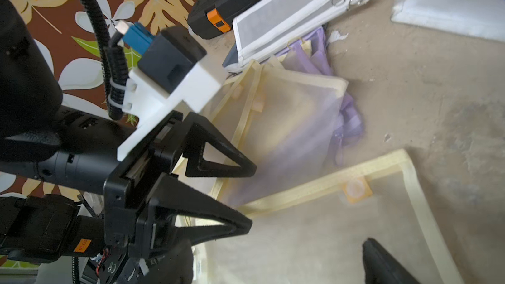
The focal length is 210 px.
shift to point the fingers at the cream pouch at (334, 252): Right by 0.050 m, down by 0.084 m
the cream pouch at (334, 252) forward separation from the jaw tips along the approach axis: 0.059 m
